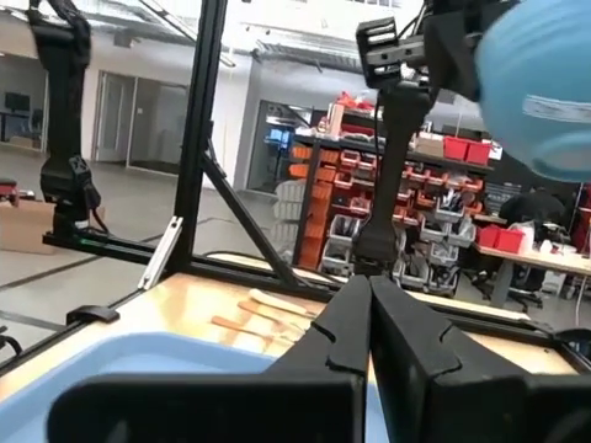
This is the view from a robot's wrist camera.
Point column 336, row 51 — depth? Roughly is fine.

457 cm

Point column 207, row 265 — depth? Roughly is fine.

76 cm

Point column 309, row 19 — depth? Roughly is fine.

452 cm

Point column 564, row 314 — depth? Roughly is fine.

306 cm

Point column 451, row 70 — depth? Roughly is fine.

29 cm

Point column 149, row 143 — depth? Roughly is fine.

484 cm

